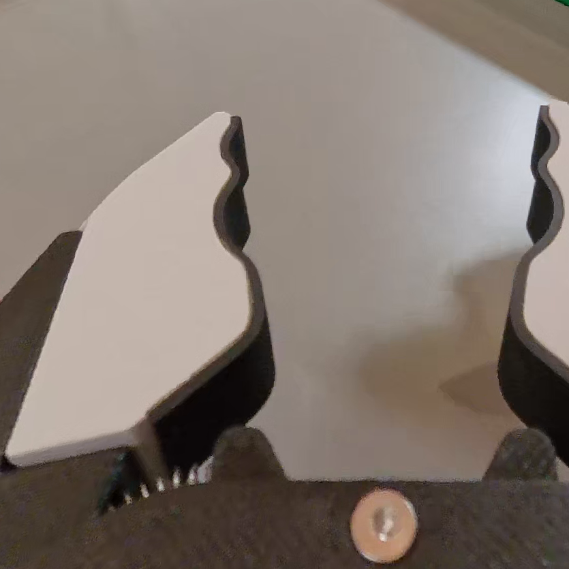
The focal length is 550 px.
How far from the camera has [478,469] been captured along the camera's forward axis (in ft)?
0.68

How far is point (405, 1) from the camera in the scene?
38.1 cm

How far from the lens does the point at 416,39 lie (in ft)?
1.16

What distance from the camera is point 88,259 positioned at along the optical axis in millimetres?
93

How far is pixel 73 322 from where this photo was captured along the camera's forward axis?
0.276 ft

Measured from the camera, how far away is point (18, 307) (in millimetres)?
88

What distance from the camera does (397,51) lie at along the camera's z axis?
0.34m

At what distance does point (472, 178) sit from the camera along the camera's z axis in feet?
0.93

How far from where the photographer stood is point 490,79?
1.090 ft
